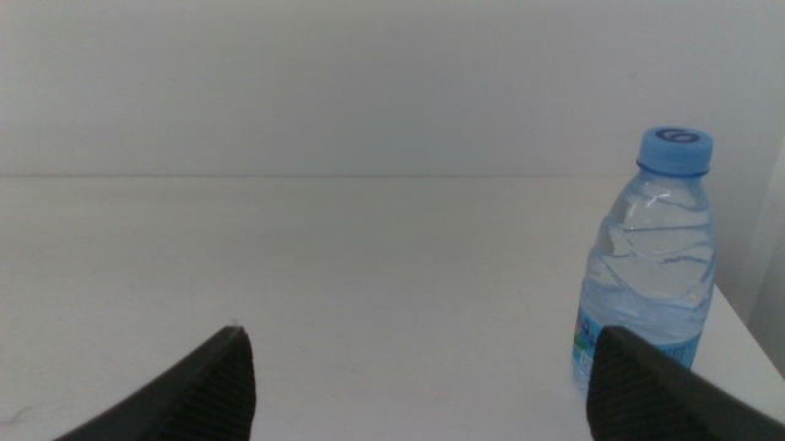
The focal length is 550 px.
Compute the distance between the fingertips and the bottle.
=> 19.1 cm
